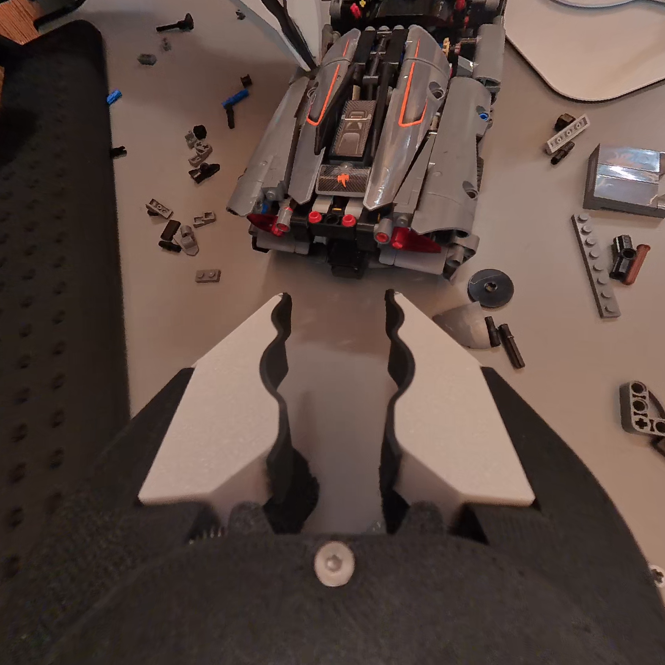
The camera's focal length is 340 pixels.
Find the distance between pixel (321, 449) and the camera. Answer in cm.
about 18 cm
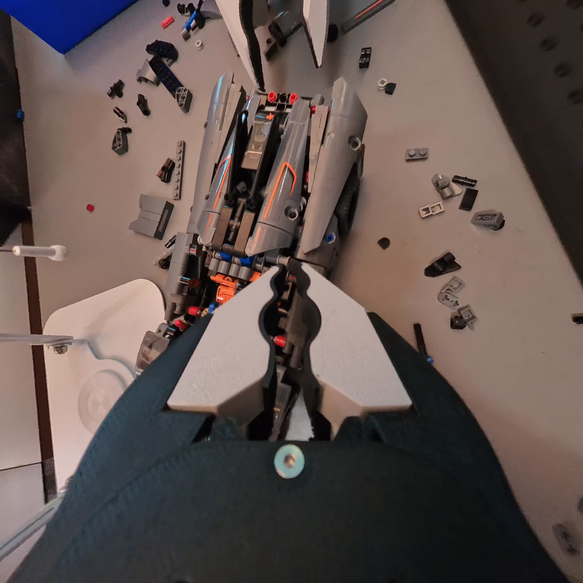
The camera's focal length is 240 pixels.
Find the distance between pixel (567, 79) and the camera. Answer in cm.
about 16 cm
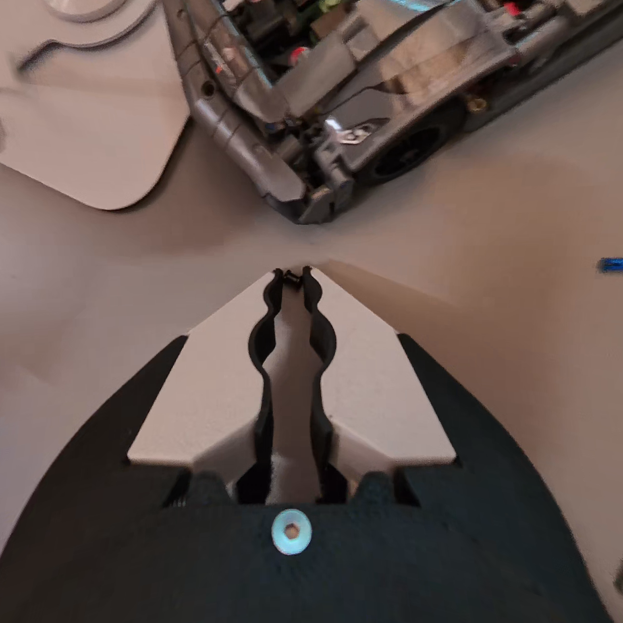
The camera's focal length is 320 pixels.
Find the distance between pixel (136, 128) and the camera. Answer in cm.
about 16 cm
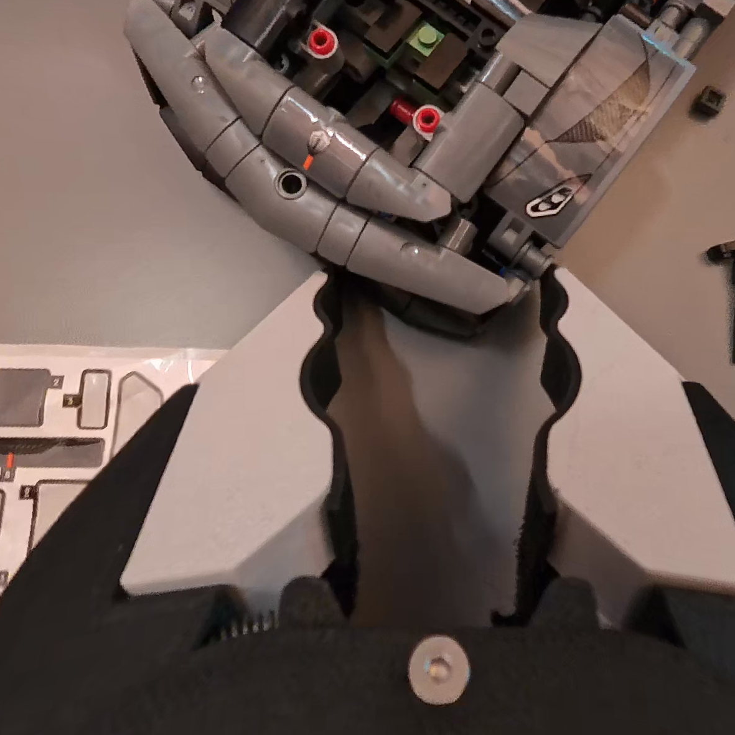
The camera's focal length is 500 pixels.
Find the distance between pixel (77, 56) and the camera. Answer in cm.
about 17 cm
